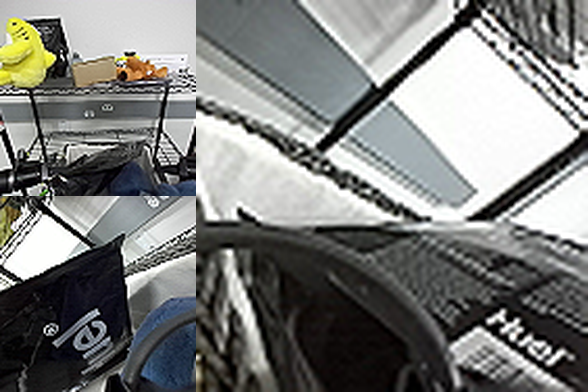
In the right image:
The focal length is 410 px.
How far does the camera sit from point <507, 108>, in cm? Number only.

122.3

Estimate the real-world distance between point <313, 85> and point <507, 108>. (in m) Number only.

0.671

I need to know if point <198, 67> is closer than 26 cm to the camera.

nope

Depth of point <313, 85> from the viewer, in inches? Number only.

29.4

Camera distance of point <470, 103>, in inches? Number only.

43.6

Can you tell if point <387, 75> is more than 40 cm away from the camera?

yep

